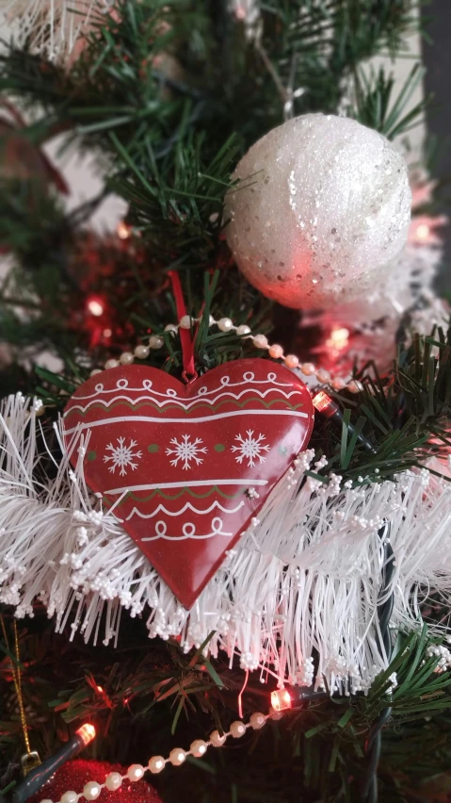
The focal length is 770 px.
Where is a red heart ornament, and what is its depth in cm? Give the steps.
Position in the image: (188, 457)
Edge pixels: (104, 497), (311, 399)
Span in the image = √((311 − 104)² + (497 − 399)²) = 229 px
True span ≈ 7.9 cm
Depth = focal length × true span / span in the image = 770 × 7.9 / 229 = 26.6 cm
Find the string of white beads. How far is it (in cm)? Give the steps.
Position in the image: (242, 334)
Edge pixels: (106, 360), (361, 385)
Span in the image = √((361 − 106)² + (385 − 360)²) = 256 px
True span ≈ 9.9 cm
Depth = focal length × true span / span in the image = 770 × 9.9 / 256 = 29.8 cm
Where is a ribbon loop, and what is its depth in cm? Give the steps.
Position in the image: (184, 333)
Edge pixels: (174, 270), (191, 381)
Span in the image = √((191 − 174)² + (381 − 270)²) = 112 px
True span ≈ 4.3 cm
Depth = focal length × true span / span in the image = 770 × 4.3 / 112 = 29.6 cm
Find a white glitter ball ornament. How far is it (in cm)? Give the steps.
Position in the image: (317, 210)
Edge pixels: (272, 297), (362, 125)
Span in the image = √((362 − 272)² + (297 − 125)²) = 194 px
True span ≈ 7.3 cm
Depth = focal length × true span / span in the image = 770 × 7.3 / 194 = 29.0 cm
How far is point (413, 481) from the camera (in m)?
0.27
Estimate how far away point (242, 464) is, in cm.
26.0
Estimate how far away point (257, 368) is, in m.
0.28
